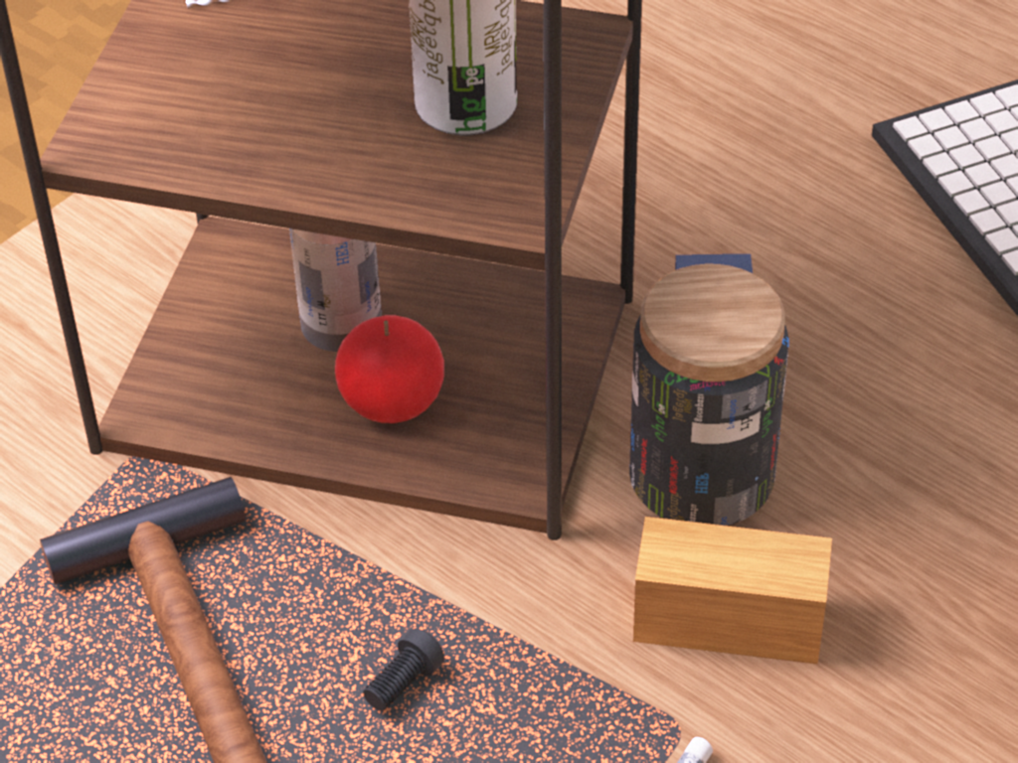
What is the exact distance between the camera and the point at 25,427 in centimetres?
137.2

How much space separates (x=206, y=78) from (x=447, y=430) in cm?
24.9

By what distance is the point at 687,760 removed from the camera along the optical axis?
1195 millimetres

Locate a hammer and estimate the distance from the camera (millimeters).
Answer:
[171,598], 1253 millimeters

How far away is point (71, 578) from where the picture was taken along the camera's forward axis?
128.6cm

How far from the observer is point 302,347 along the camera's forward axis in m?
1.395

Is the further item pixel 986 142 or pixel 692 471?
pixel 986 142

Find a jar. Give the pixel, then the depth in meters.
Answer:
(707, 394), 1.224 meters

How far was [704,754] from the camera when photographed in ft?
3.936

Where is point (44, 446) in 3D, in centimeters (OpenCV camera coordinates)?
(-26.9, 3.8, 136.2)

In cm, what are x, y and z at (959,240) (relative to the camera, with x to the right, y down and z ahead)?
(27.9, -8.7, 145.7)

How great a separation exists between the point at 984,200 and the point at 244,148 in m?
0.503

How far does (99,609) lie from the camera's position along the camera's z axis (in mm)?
1281

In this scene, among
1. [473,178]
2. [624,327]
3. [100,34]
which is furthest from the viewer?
[100,34]

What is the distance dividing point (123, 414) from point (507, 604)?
258 millimetres

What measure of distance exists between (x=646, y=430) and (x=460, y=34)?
249 mm

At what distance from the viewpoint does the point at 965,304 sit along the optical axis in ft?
4.682

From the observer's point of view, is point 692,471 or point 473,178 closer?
point 473,178

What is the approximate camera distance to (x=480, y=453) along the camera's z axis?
1.337 metres
